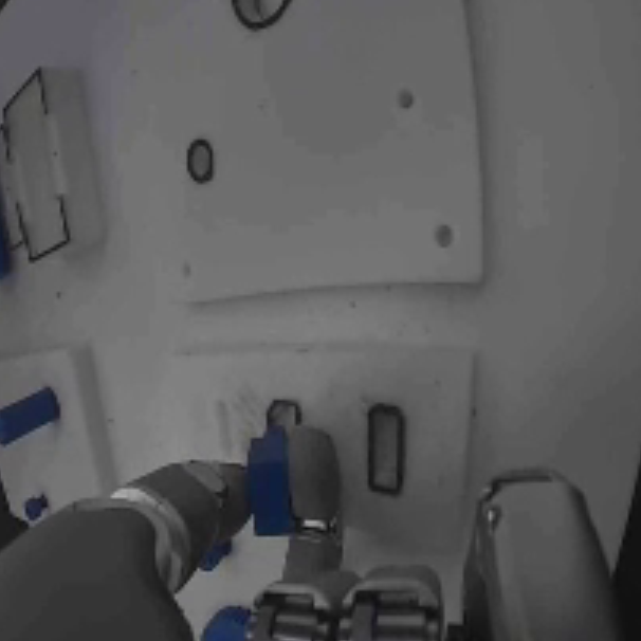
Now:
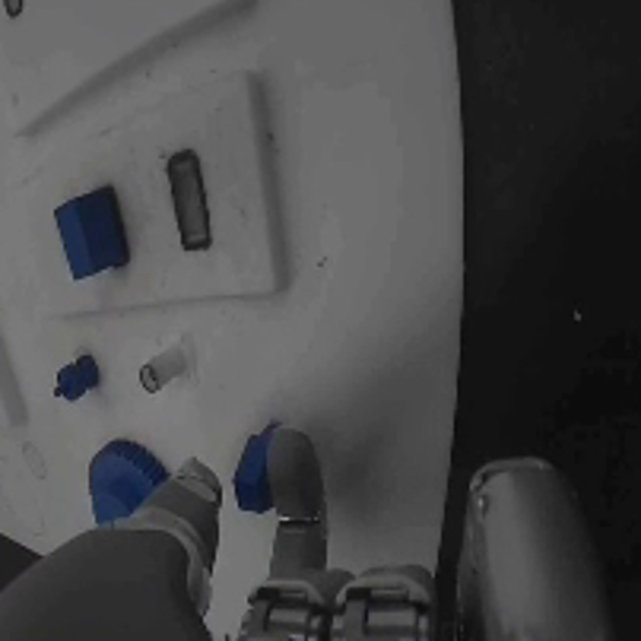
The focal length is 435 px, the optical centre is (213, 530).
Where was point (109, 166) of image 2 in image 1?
[299, 385]
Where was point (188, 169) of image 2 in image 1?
[391, 422]
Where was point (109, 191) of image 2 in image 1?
[294, 408]
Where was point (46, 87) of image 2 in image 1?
[230, 273]
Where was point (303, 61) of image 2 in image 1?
[519, 356]
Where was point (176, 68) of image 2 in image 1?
[386, 309]
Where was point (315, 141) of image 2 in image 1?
[515, 431]
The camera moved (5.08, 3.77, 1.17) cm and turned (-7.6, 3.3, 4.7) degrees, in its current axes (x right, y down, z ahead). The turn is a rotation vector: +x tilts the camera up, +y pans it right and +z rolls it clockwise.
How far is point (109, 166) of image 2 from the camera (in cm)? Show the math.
Match in image 1: (299, 385)
Lens distortion: too large to triangulate
Depth by eye ≈ 12.2 cm
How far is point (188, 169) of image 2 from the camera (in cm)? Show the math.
Match in image 1: (391, 422)
Lens distortion: too large to triangulate
Depth by eye ≈ 10.9 cm
